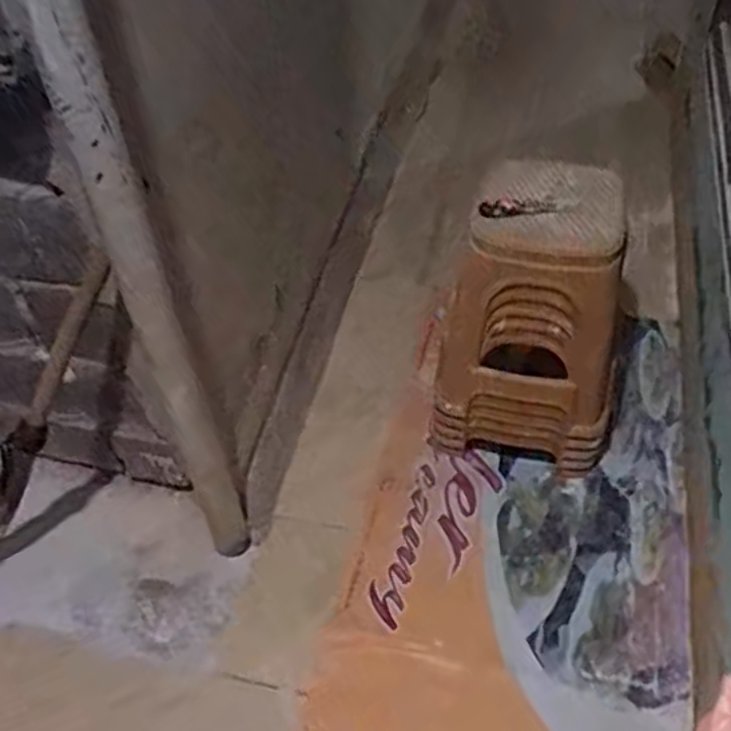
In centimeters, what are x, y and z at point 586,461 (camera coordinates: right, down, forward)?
(48.4, 21.1, 170.4)

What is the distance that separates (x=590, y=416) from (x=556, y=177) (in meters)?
0.49

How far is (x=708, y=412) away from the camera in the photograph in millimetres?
1616

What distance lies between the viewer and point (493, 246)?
139.5 cm

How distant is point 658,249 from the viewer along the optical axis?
2.35 metres

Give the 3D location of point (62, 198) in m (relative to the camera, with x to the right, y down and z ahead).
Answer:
(-0.421, -0.232, 1.077)

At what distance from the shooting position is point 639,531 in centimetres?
161.6

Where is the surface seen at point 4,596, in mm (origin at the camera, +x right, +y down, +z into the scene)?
(-709, 454, 1525)

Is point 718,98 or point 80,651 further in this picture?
point 718,98

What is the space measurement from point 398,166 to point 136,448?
135.8 cm

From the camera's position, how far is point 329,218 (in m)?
2.04

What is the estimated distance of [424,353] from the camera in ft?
6.48

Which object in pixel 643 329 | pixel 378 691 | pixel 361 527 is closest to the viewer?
pixel 378 691

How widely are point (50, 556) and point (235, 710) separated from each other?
1.639ft

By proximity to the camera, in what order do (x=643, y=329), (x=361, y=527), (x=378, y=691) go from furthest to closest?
(x=643, y=329) → (x=361, y=527) → (x=378, y=691)

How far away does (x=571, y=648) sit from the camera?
1.48 meters

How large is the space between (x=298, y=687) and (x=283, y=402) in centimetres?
67.4

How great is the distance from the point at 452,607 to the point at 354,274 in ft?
3.39

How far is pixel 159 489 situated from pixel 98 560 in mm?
187

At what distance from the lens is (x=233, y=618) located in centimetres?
150.1

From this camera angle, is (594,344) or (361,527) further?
(361,527)

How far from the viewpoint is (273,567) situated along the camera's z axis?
5.141 ft
